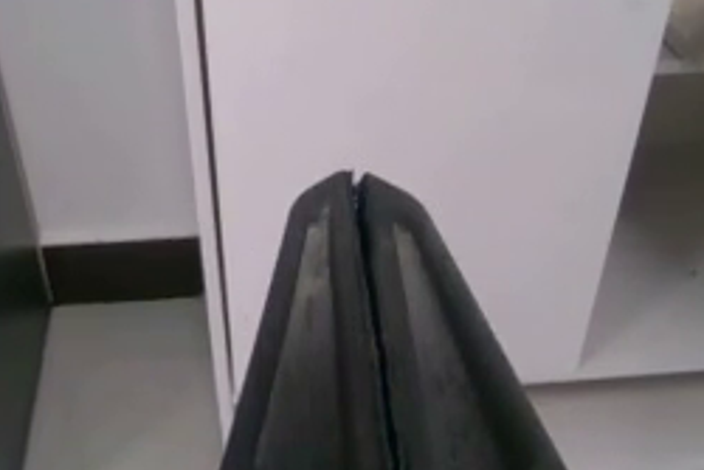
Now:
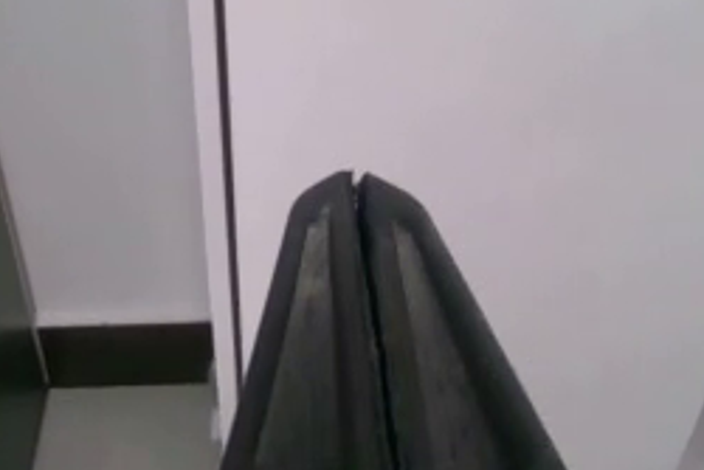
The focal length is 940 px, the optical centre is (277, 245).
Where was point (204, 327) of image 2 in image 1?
[191, 244]
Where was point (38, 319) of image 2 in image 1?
[41, 238]
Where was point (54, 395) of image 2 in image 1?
[57, 312]
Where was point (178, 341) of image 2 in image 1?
[169, 256]
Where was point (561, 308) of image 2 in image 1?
[481, 158]
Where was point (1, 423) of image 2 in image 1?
[13, 321]
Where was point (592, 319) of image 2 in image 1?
[507, 168]
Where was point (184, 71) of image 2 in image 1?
[165, 3]
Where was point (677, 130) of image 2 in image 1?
out of view
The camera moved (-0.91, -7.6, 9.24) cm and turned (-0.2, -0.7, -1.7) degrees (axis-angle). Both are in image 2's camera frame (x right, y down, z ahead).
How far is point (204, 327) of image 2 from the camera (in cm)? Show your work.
In image 1: (191, 244)
Lens distortion: small
Corrected for the turn = (191, 244) rotated by (0.2, 0.7, 1.7) degrees = (203, 238)
Parallax in y = 238 - 327 = -89 px
Pixels from centre = 238 - 245 = -7 px
Depth = (focal length · move down - pixels from centre · move ahead) / parallax = (940 · (-7.6) - (-7) · 9.24) / (-89) = (-7144 - (-64.68)) / (-89) = -7079.32 / (-89) = 79.5 cm
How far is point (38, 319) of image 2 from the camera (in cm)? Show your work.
In image 1: (41, 238)
Lens distortion: small
Corrected for the turn = (41, 238) rotated by (0.2, 0.7, 1.7) degrees = (54, 228)
Parallax in y = 228 - 319 = -91 px
Pixels from centre = 228 - 245 = -17 px
Depth = (focal length · move down - pixels from centre · move ahead) / parallax = (940 · (-7.6) - (-17) · 9.24) / (-91) = (-7144 - (-157.08)) / (-91) = -6986.92 / (-91) = 76.8 cm
